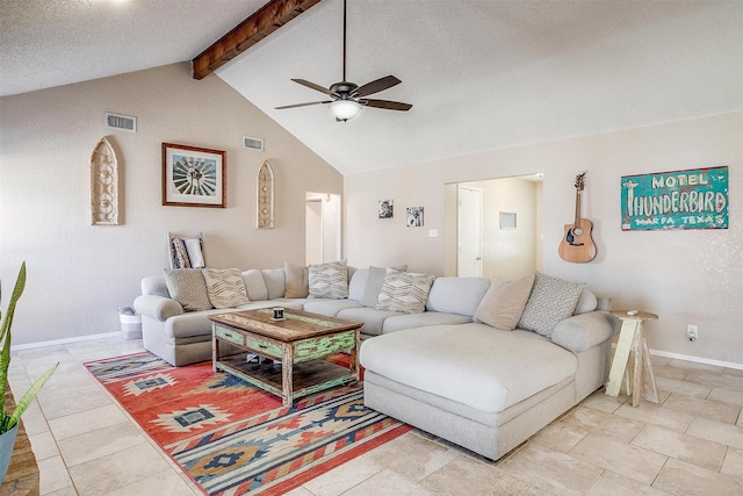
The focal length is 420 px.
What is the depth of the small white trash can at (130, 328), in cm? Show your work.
Edge pixels: (130, 314), (130, 340)
Physical span ~ 29.3 cm
Apparent span = 340 - 314 = 26 px
Depth = focal length * physical span / apparent span = 420 * 29.3 / 26 = 473.3 cm
